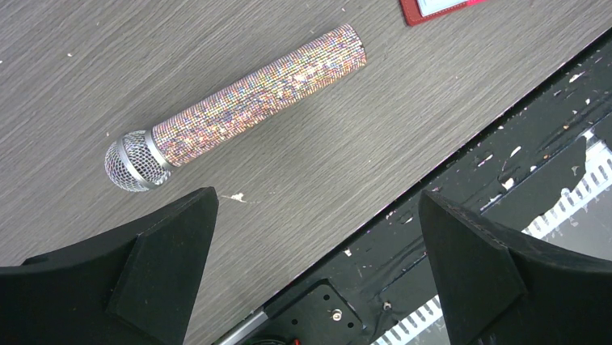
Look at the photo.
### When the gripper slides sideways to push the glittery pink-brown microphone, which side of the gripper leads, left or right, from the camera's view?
left

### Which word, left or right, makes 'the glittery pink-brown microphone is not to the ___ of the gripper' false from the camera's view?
left

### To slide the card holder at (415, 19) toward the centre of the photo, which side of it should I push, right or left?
right

